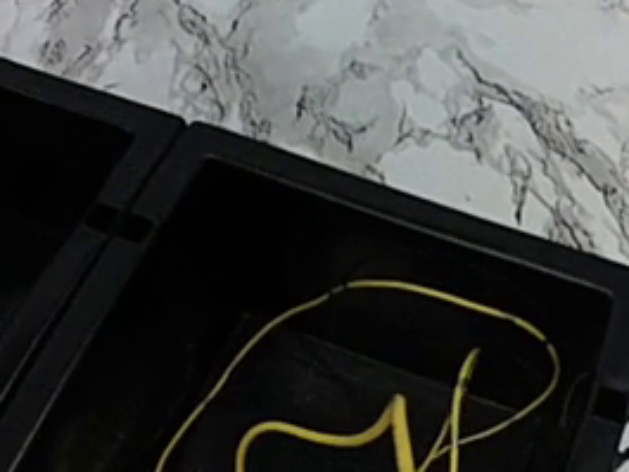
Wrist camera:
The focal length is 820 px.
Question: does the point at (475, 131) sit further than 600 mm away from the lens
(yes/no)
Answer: No

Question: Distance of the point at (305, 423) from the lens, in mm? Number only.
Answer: 237

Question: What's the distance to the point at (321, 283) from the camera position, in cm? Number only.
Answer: 22.1

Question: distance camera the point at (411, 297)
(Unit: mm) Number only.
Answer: 205

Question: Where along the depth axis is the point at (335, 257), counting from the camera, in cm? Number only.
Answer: 20.8

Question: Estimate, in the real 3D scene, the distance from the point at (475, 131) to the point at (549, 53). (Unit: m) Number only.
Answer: 0.055

